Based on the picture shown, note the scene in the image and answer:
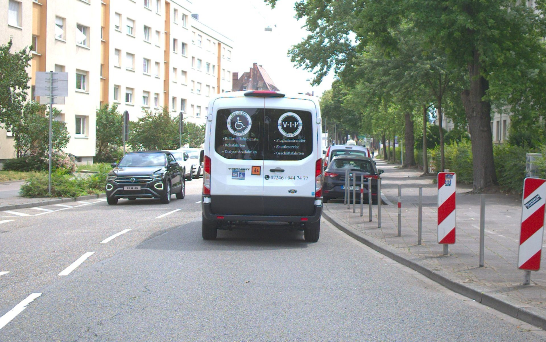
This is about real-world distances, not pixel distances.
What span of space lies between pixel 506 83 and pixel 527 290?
833 inches

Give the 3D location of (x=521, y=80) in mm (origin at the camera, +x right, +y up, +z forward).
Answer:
(7932, 2741, 30872)

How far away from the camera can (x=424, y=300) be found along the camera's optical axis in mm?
10387

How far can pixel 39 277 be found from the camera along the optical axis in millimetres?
11548

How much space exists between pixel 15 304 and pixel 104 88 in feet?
177

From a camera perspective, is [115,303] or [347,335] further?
[115,303]

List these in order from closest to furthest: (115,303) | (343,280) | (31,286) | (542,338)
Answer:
(542,338) → (115,303) → (31,286) → (343,280)

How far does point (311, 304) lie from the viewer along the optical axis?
981 cm

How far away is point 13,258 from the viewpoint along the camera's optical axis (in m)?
13.8

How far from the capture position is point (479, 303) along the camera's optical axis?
33.7ft

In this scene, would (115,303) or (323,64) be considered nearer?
(115,303)

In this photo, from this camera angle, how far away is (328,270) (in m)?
12.7

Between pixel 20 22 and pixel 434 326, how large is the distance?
44.3 m

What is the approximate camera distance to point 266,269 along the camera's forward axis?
41.7 feet

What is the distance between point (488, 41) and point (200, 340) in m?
24.2

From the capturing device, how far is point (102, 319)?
28.6ft

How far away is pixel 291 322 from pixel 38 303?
261 cm

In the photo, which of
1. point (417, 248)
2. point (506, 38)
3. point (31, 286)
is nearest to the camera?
point (31, 286)

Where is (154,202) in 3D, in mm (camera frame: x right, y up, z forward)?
(-3423, -1006, 28519)

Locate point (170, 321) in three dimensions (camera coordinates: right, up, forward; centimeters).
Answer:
(-90, -136, 871)

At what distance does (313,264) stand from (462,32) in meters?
19.0

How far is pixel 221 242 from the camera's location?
1617 centimetres

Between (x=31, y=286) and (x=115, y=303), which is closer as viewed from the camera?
(x=115, y=303)
